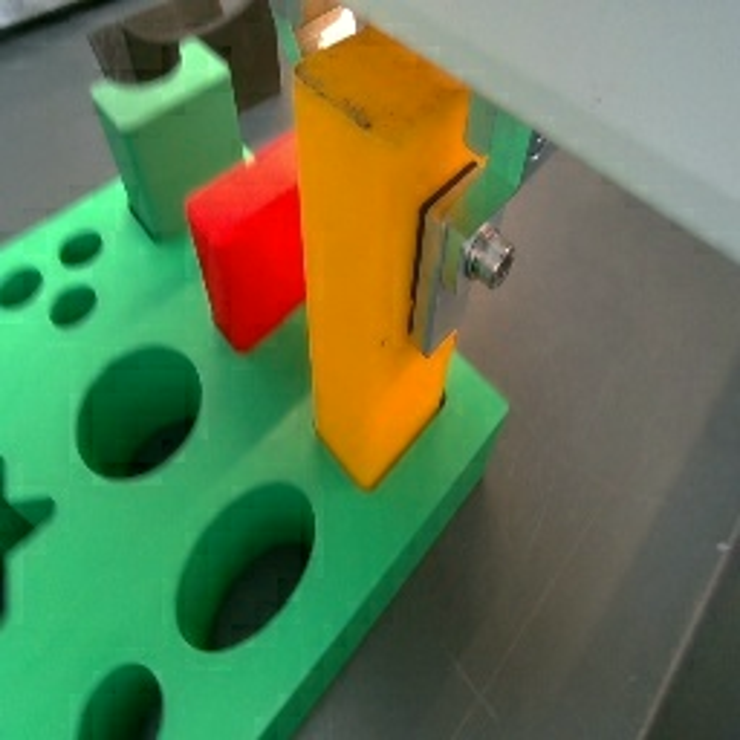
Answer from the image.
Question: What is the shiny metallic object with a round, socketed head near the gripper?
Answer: It is a metal screw or bolt.

Question: Is pixel (388, 414) less than 80 millimeters out from the lens? Write 1 for yes and 0 for no.
Answer: 0

Question: Where along the depth axis is the green board seen at (119, 550), counting from the camera (mm)? Tell me briefly.
Answer: Looks like 164 millimeters.

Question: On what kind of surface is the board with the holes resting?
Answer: A smooth, dark grey surface

Question: If you measured straight from the green board seen at (119, 550) to the small green notched block seen at (160, 122) with a ruler, what would you get (mm)? Tell me briefly.
Answer: Roughly 144 millimeters.

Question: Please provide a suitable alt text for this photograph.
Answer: A close-up view from a gripper shows coloured blocks standing in a green board with holes of various shapes.

Question: What's the z-distance of pixel (174, 148) from the camera (mm)? Tell me briefly.
Answer: It's about 221 millimeters away.

